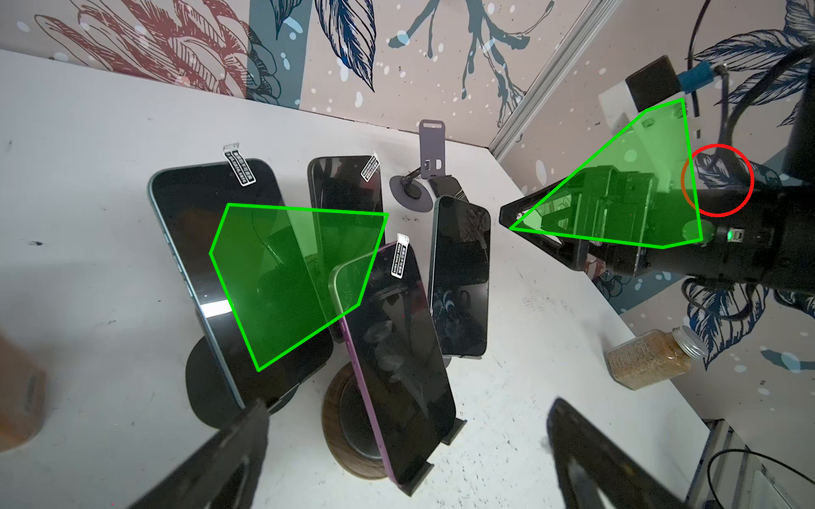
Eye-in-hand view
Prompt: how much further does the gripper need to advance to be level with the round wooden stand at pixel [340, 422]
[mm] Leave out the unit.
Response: 91

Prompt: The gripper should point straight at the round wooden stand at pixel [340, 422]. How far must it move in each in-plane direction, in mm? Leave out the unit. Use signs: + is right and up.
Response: -52, -140

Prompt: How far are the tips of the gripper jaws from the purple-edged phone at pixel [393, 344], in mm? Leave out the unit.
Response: 101

